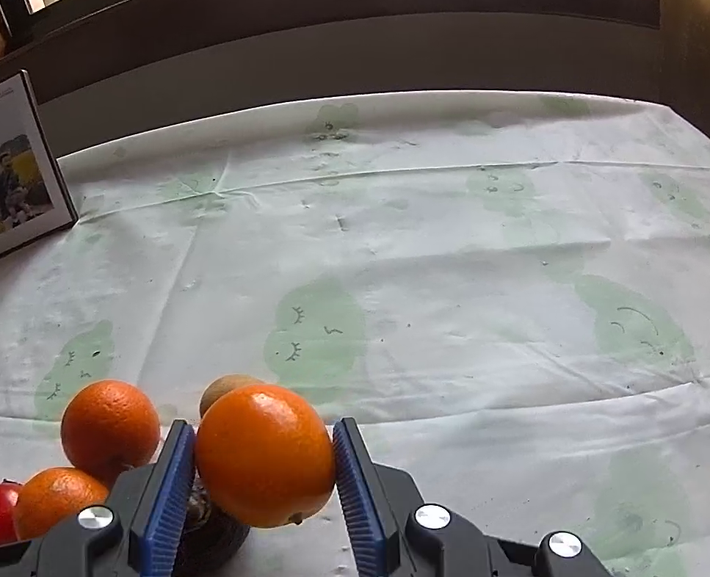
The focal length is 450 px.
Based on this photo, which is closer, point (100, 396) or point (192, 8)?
point (100, 396)

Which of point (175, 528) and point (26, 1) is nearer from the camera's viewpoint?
point (175, 528)

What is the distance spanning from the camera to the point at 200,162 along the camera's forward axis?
0.351 metres

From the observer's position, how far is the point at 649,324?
0.181 m

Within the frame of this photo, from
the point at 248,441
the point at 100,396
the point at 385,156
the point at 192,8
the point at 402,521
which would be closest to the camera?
the point at 402,521

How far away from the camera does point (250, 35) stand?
1.884 feet

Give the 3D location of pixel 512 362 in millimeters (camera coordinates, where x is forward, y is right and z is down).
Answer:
(176, 66, 29)

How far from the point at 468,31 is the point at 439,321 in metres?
0.553

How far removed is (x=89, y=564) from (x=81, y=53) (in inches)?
30.12

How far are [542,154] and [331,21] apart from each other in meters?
0.418

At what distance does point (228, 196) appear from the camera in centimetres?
30.2

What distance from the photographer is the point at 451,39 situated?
57.6 centimetres

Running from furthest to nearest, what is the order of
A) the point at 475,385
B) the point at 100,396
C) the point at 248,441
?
the point at 475,385 → the point at 100,396 → the point at 248,441

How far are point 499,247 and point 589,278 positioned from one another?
51 mm

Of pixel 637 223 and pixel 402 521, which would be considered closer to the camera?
pixel 402 521

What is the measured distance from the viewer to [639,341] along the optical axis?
0.175 m

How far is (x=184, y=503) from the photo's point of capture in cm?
9.1

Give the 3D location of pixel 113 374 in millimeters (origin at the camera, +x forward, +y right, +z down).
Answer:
(190, -114, 40)

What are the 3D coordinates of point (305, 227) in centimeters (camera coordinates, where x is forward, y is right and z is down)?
(26.1, -2.9, -3.5)

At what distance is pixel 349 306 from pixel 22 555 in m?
0.170

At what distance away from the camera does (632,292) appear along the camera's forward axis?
197mm

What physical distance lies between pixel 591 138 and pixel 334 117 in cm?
21.7

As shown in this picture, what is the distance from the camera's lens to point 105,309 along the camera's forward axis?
227mm
